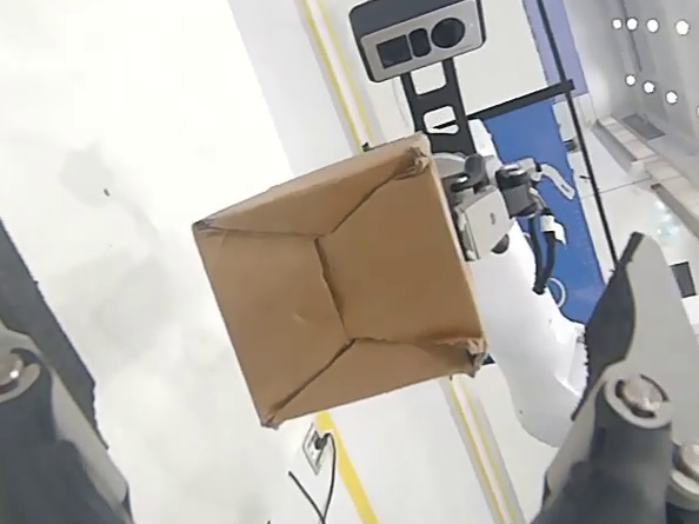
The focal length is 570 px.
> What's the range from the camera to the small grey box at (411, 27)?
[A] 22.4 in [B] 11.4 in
B
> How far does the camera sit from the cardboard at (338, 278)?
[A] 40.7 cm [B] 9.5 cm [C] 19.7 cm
C
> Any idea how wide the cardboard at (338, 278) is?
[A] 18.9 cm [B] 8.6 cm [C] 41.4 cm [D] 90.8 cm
B
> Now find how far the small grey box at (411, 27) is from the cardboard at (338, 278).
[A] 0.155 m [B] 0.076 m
A
